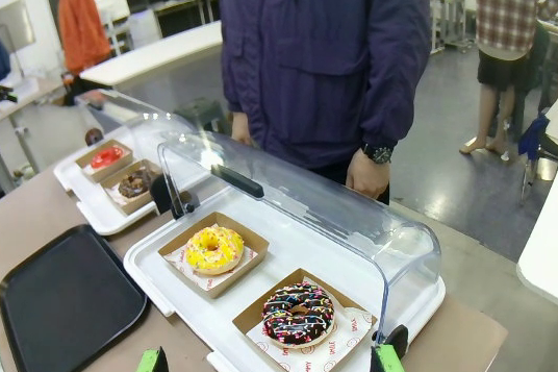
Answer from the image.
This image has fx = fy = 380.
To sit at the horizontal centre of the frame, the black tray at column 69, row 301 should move right.
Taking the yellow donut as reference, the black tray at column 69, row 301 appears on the left side in the photo.
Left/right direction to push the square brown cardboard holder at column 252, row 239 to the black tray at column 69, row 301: left.
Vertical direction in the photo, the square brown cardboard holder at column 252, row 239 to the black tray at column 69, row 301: down.
